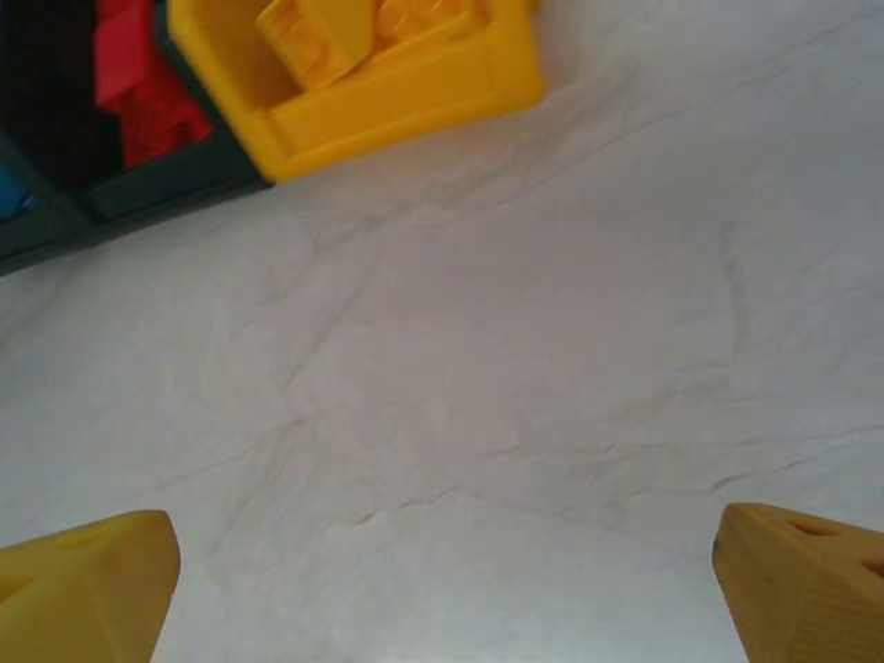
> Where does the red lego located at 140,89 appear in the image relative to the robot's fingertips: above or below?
above
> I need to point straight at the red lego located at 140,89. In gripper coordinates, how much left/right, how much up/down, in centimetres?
13.3 cm left, 6.4 cm up
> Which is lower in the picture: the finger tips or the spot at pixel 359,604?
the spot at pixel 359,604
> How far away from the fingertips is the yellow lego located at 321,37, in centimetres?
around 17.8 cm
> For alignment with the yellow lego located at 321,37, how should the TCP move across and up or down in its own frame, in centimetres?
4.3 cm left, 8.2 cm up
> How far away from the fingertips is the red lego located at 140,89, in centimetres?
around 24.3 cm
